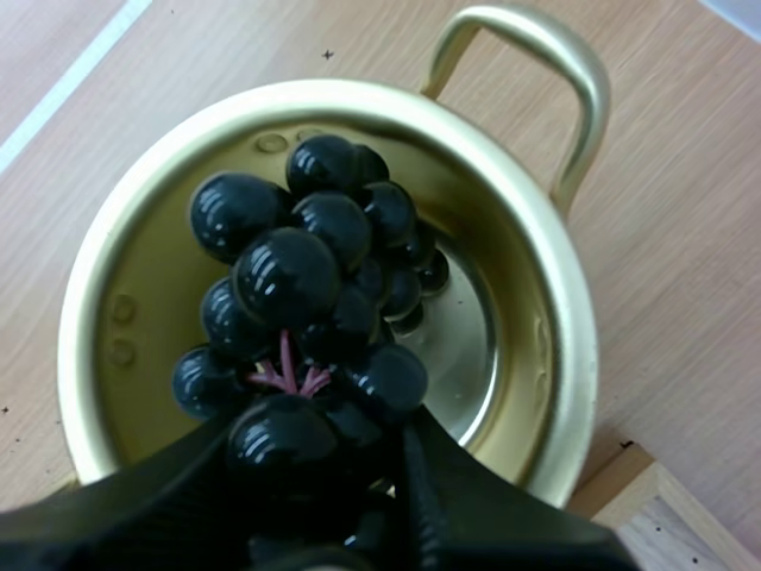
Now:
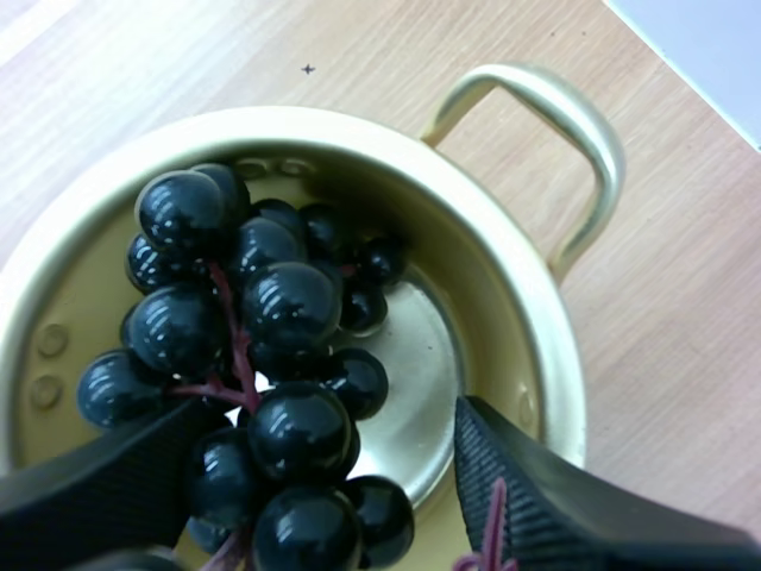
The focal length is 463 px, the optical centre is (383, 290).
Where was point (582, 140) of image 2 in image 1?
[558, 63]
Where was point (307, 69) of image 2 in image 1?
[327, 55]
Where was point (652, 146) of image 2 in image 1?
[675, 80]
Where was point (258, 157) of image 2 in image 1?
[275, 129]
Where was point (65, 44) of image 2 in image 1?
[121, 66]
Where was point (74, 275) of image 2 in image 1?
[134, 250]
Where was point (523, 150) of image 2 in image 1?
[539, 102]
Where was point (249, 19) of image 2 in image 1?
[271, 18]
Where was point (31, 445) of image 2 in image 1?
[112, 396]
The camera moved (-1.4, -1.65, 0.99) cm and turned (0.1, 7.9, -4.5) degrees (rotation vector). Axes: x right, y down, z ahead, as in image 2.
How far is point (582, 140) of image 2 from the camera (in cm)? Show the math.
In image 1: (558, 63)
Lens distortion: small
With the camera's turn undone = (558, 63) rotated by (-0.1, -7.9, 4.5) degrees = (504, 85)
Disparity in x = 504 - 582 = -78 px
Pixels from centre = 504 - 383 = 121 px
Depth = (focal length * move right - pixels from centre * move ahead) / disparity = (463 * (-1.4) - 121 * 0.99) / (-78) = (-648.2 - 119.79) / (-78) = -767.99 / (-78) = 9.8 cm
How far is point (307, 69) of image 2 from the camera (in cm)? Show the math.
In image 1: (327, 55)
Lens distortion: small
With the camera's turn undone = (327, 55) rotated by (-0.1, -7.9, 4.5) degrees = (280, 44)
Disparity in x = 280 - 307 = -27 px
Pixels from centre = 280 - 383 = -103 px
Depth = (focal length * move right - pixels from centre * move ahead) / disparity = (463 * (-1.4) - (-103) * 0.99) / (-27) = (-648.2 - (-101.97)) / (-27) = -546.23 / (-27) = 20.2 cm
